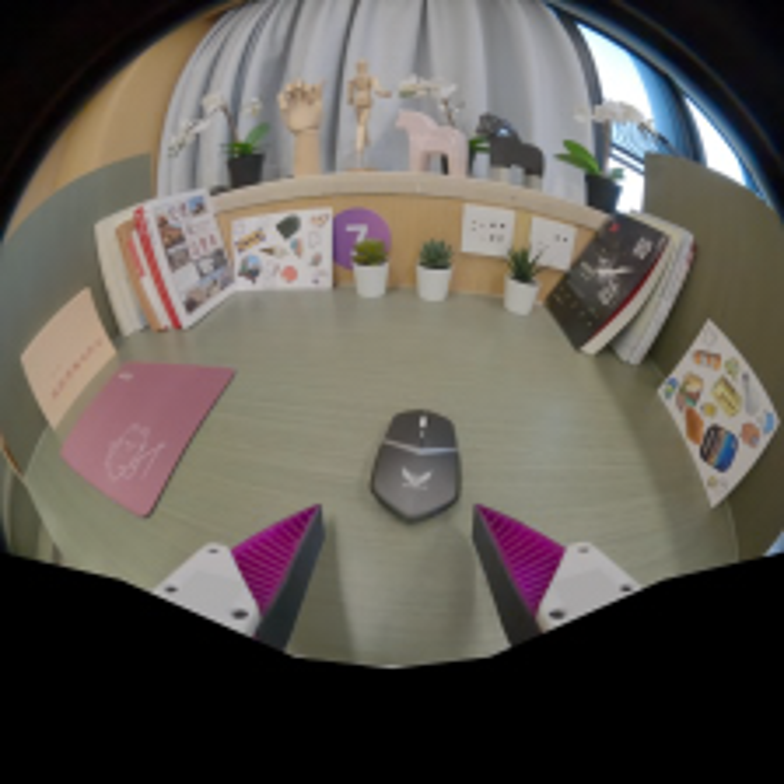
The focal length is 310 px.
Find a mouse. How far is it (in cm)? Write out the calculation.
Position in the image: (418, 460)
Opposite edges: (376, 465), (460, 465)
Size in pixels = 460 - 376 = 84 px
Real size: about 6.0 cm
Distance = focal length * real size / size in pixels = 310 * 6.0 / 84 = 22.1 cm
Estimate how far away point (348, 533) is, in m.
0.20
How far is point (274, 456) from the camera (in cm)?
24.5
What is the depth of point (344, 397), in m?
0.31
